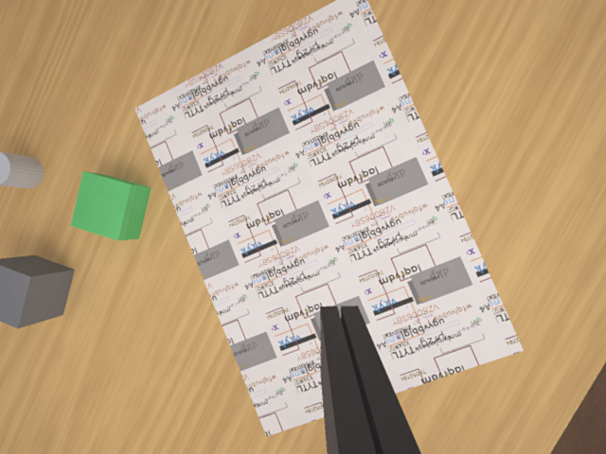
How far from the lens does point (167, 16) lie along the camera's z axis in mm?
316

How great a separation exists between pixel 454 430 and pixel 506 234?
152mm

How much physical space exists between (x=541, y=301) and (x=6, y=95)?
48.4 centimetres

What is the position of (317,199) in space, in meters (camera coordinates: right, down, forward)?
(0.012, -0.022, 0.294)

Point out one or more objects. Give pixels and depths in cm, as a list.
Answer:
- cap (12, 170): 31.4 cm
- block (110, 206): 30.0 cm

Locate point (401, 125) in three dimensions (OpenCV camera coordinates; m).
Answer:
(0.075, -0.077, 0.280)

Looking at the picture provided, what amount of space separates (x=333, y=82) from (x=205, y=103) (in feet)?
0.351

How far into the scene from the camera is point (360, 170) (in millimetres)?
287

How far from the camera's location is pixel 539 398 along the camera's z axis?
10.44 inches

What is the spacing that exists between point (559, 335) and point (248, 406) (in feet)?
0.796

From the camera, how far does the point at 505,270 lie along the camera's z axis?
0.268 m

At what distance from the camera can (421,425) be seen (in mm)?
282

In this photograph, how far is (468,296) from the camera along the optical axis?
0.896 ft

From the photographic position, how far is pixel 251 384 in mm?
307

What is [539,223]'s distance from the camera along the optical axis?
26.3cm
